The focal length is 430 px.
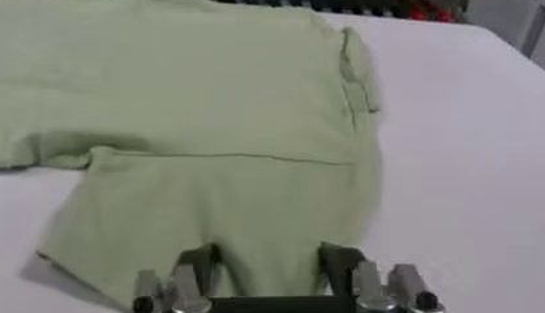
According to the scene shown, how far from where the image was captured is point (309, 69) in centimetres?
44.7

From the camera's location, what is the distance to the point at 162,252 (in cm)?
22.0

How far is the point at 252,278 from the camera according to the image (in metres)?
0.208

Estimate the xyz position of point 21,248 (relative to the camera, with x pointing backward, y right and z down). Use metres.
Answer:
(-0.216, -0.131, 0.048)

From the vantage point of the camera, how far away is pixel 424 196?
0.287m

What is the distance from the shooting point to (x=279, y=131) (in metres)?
0.333

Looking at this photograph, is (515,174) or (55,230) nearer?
(55,230)

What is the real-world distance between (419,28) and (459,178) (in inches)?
15.00

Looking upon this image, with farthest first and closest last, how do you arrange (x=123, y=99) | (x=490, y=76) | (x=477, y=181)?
(x=490, y=76), (x=123, y=99), (x=477, y=181)

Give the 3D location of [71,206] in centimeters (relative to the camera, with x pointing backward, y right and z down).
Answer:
(-24.0, -11.6, 2.9)

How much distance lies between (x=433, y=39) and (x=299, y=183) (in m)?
0.409

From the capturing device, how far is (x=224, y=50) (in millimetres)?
478

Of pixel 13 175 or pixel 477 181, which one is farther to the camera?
pixel 477 181

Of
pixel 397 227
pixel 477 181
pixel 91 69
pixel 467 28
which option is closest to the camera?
pixel 397 227

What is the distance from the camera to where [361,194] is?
0.915 feet

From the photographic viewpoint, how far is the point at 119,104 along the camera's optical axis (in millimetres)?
350

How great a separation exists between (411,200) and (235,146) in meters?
0.126

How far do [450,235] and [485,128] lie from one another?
164 mm

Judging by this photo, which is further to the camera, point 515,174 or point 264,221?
point 515,174

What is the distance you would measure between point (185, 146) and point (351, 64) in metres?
0.215

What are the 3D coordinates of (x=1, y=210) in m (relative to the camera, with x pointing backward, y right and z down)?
(-0.238, -0.155, 0.031)

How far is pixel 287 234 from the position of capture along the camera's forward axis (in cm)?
23.7

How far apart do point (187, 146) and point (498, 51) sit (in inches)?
18.08
